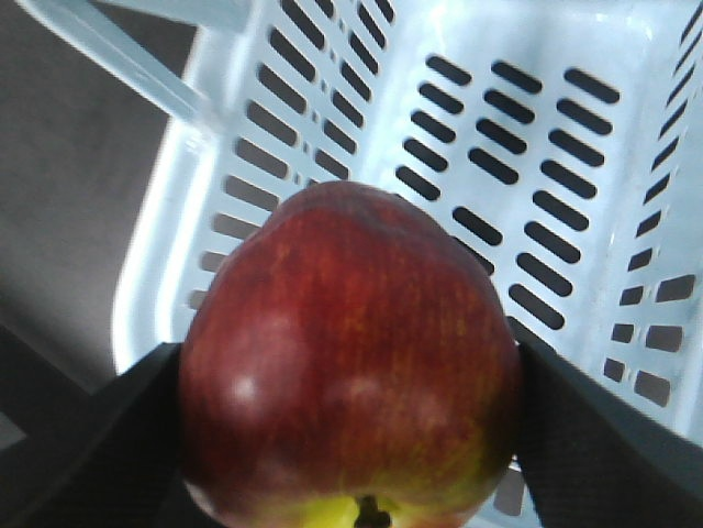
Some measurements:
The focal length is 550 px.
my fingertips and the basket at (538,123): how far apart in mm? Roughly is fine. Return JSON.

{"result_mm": 245}

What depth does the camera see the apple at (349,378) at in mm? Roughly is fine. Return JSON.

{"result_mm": 85}

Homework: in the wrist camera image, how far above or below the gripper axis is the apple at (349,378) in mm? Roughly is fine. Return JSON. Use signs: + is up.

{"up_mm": 22}

